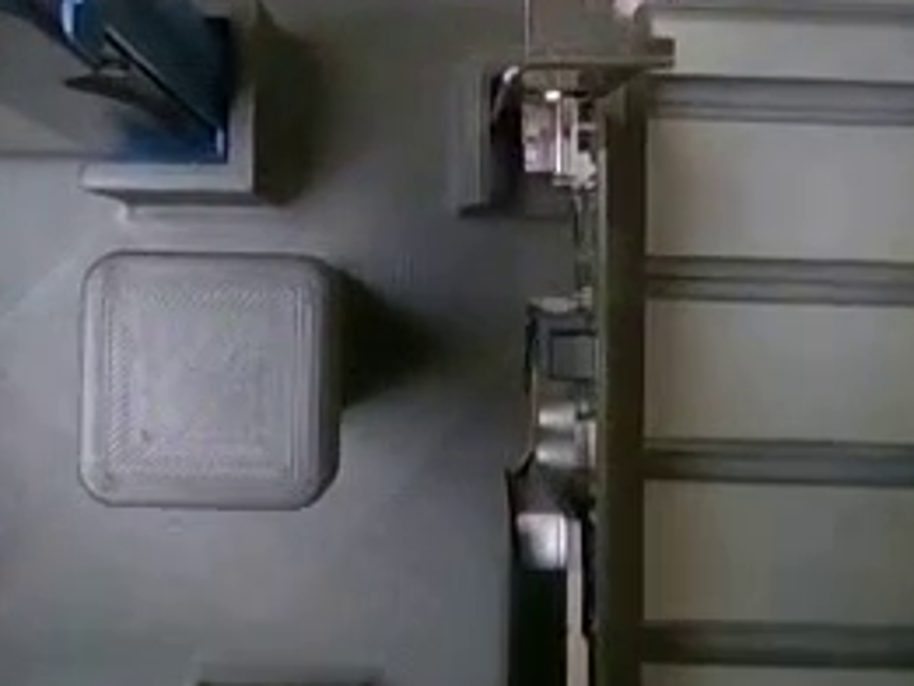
**Please report the distance between the lens and the square processor at (211,351).
1) 0.10 m
2) 0.15 m**
2) 0.15 m

**What width must the gripper clear to close on the square processor at (211,351)?
1) 0.03 m
2) 0.13 m
3) 0.06 m**
1) 0.03 m

